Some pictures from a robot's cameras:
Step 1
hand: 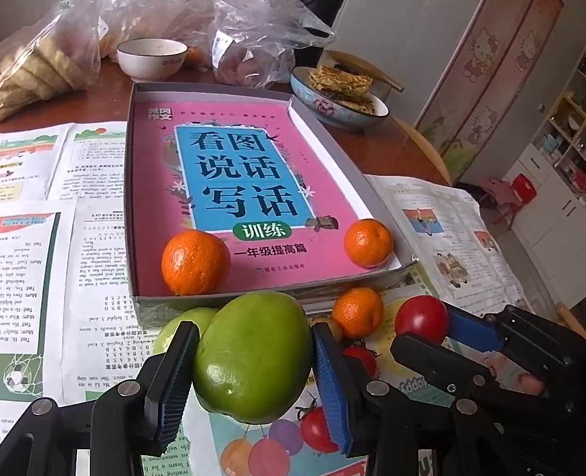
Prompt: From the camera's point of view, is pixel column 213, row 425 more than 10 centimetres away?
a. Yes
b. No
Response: a. Yes

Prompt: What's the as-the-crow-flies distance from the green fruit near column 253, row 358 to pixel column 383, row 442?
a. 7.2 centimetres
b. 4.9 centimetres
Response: b. 4.9 centimetres

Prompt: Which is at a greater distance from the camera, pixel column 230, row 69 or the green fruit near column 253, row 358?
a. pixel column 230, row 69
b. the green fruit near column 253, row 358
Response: a. pixel column 230, row 69

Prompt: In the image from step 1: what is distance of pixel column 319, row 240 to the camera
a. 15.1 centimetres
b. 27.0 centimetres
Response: b. 27.0 centimetres

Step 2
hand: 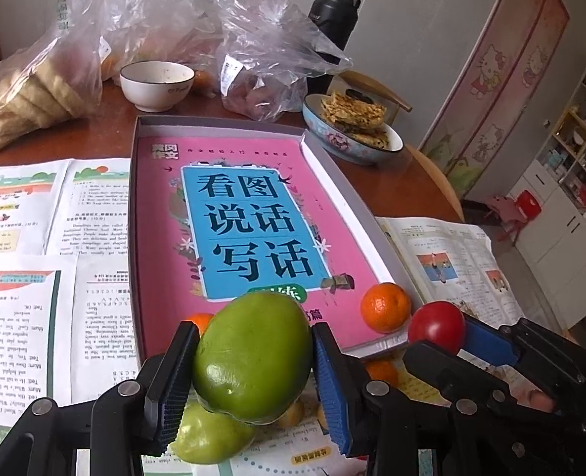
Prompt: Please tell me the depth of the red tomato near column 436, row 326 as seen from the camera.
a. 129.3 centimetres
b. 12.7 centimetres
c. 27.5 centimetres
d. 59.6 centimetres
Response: b. 12.7 centimetres

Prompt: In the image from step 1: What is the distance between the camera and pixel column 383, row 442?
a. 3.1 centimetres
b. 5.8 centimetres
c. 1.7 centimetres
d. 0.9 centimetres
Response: b. 5.8 centimetres

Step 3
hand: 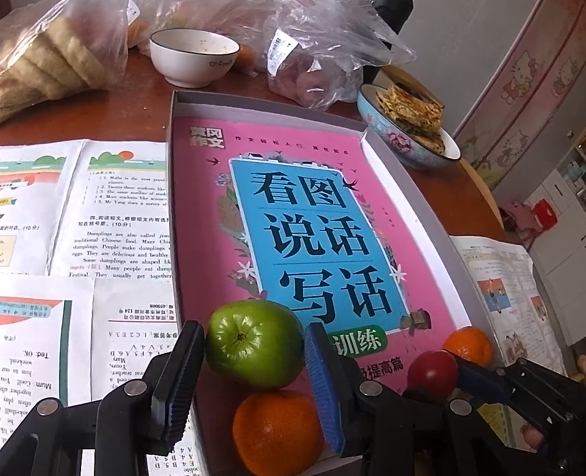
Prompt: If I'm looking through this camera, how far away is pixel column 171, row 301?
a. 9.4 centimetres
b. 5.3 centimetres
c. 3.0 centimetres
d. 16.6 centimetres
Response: d. 16.6 centimetres

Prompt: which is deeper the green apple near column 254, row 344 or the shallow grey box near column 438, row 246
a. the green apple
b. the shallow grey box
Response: b. the shallow grey box

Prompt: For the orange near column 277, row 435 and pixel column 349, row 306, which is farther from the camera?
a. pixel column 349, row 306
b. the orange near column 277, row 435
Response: a. pixel column 349, row 306

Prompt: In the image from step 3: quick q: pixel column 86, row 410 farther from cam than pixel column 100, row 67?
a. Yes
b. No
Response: b. No

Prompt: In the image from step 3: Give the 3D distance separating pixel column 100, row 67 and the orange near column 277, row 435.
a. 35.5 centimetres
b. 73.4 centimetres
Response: a. 35.5 centimetres

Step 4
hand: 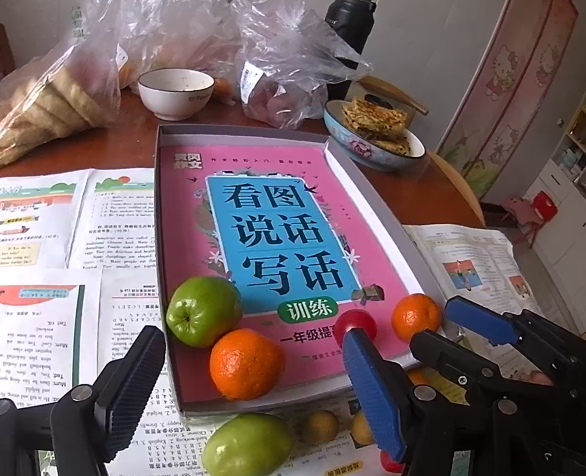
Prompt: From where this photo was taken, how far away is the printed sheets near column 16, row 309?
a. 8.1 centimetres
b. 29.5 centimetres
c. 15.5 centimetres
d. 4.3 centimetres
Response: c. 15.5 centimetres

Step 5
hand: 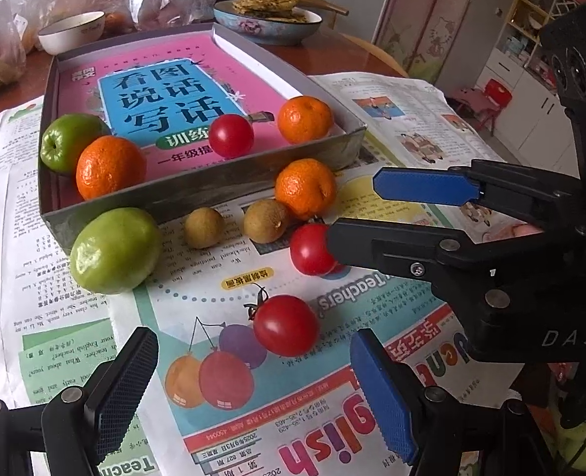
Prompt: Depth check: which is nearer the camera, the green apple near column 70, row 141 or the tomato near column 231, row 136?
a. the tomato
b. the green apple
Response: b. the green apple

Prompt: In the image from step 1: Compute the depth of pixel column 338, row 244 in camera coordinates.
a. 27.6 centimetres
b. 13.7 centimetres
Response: a. 27.6 centimetres

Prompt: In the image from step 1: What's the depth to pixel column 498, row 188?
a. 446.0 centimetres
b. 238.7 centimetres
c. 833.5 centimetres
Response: b. 238.7 centimetres

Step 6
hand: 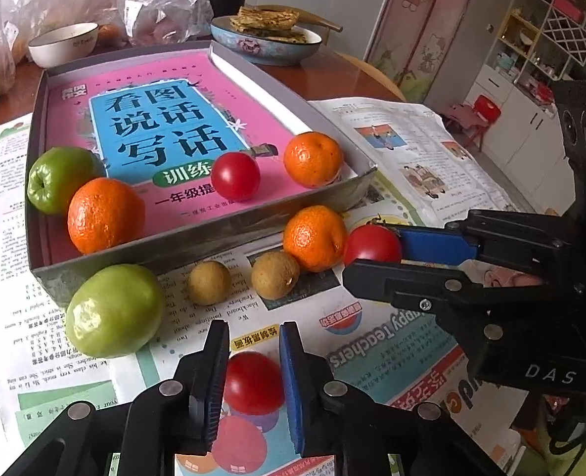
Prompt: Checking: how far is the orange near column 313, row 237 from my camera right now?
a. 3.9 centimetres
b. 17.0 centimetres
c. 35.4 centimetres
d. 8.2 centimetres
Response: b. 17.0 centimetres

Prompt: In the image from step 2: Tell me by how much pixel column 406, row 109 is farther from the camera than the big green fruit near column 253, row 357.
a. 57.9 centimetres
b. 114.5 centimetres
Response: b. 114.5 centimetres

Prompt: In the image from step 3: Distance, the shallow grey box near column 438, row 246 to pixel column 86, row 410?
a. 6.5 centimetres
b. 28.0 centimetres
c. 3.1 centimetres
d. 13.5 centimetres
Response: b. 28.0 centimetres

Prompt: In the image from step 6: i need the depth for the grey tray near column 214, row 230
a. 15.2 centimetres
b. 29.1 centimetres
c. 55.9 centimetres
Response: a. 15.2 centimetres

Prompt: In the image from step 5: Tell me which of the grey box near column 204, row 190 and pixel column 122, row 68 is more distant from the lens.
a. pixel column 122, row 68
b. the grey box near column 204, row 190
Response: a. pixel column 122, row 68

